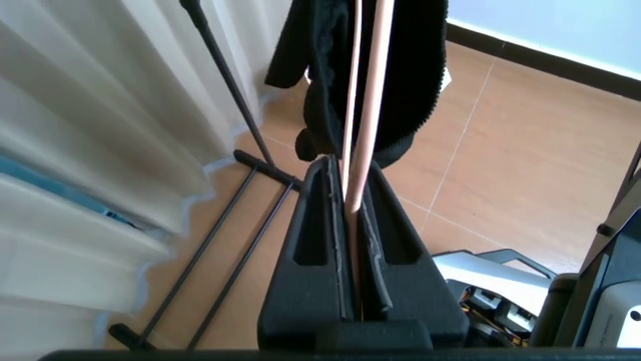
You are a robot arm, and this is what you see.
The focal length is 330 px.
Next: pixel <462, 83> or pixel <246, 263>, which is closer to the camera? pixel <246, 263>
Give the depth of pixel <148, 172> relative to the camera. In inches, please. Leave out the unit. 38.5
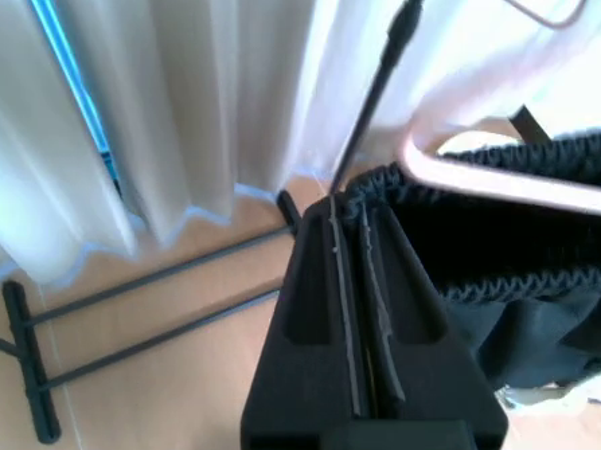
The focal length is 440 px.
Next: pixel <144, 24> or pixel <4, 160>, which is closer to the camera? pixel <144, 24>
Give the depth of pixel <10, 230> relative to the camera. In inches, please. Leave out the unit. 36.1
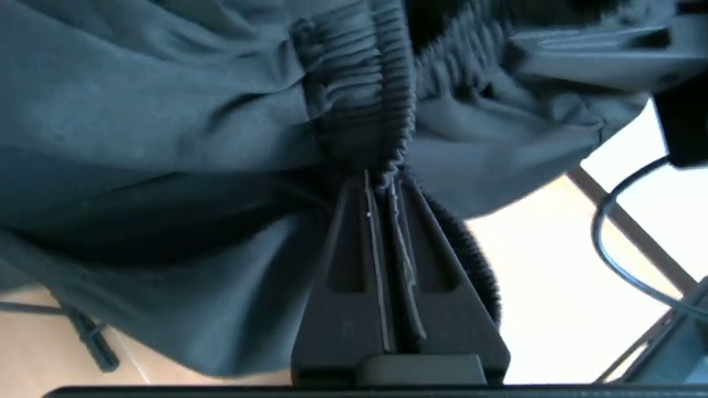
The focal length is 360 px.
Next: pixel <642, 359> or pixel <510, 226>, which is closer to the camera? pixel <642, 359>
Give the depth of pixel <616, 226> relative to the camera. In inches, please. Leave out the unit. 54.4
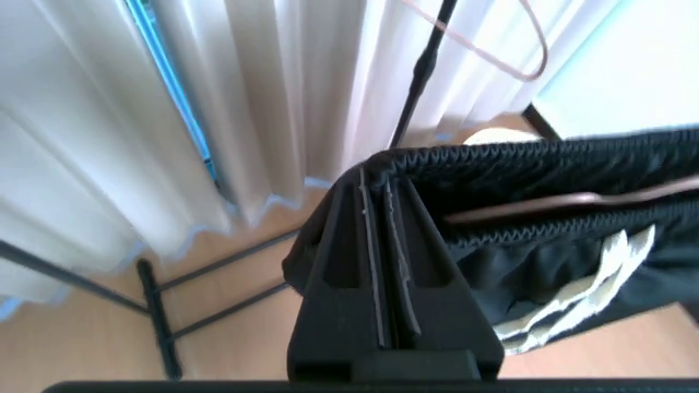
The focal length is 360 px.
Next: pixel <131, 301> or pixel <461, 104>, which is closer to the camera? pixel <131, 301>
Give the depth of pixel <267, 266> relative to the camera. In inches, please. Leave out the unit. 48.1
